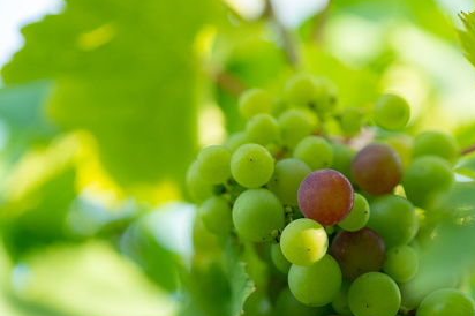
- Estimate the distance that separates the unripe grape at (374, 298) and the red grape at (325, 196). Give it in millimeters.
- ~28mm
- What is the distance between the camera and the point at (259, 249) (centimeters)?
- That's 23.0cm.
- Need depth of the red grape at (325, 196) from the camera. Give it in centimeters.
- About 19.6cm from the camera.
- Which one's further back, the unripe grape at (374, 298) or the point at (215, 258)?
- That would be the point at (215, 258).
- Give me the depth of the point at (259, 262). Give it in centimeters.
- Roughly 22.9cm from the viewpoint.
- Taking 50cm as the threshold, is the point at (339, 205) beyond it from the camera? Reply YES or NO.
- NO
